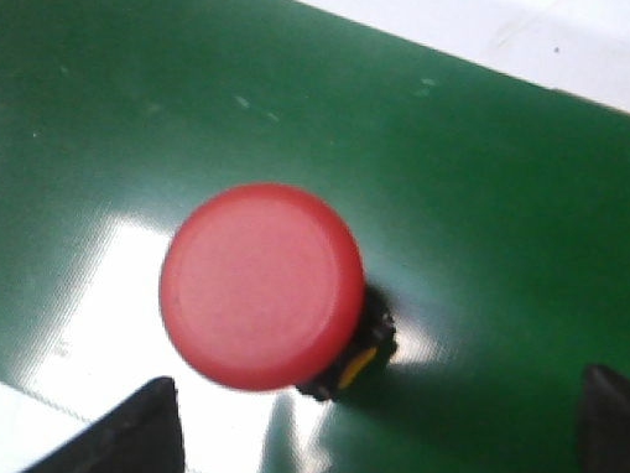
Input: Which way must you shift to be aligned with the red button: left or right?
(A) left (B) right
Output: (A)
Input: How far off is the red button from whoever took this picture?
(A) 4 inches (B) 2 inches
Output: (A)
